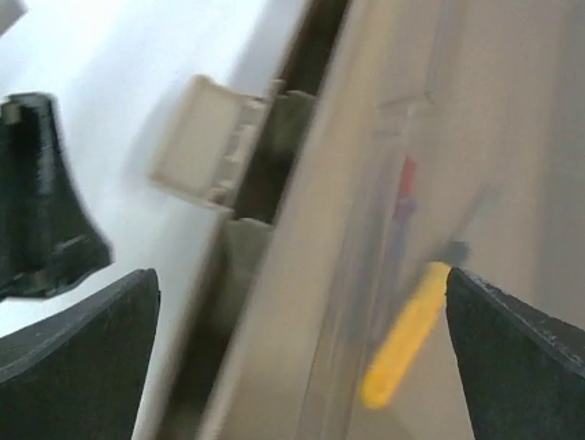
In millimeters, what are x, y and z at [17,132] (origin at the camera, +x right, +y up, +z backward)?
(-128, 41, -251)

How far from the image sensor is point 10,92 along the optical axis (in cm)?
42.8

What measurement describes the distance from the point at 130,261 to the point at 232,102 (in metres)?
0.14

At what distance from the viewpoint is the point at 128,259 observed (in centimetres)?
40.0

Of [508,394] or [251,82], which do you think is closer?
[508,394]

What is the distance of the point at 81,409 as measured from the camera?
10.0cm

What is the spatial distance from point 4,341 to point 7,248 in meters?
0.16

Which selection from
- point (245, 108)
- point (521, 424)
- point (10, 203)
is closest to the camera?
point (521, 424)

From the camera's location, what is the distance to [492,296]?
0.12m

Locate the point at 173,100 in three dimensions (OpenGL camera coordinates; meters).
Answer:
(-0.100, 0.100, -0.454)

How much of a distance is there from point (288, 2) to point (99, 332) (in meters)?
0.47

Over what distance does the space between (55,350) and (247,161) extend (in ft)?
0.81

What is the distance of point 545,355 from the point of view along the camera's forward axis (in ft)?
0.28

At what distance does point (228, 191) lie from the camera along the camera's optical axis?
1.065ft

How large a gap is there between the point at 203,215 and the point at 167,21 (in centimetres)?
19.0

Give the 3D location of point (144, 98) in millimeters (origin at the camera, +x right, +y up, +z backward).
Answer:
(-123, 102, -450)

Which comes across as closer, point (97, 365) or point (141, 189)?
point (97, 365)

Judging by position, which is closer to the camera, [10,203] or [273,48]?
[10,203]

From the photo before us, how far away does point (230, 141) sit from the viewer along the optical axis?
1.118 feet

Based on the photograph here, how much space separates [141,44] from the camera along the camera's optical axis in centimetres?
46.8

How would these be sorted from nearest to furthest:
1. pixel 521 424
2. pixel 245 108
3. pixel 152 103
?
pixel 521 424 → pixel 245 108 → pixel 152 103

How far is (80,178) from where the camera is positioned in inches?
16.30

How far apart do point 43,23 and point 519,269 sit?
0.42 m
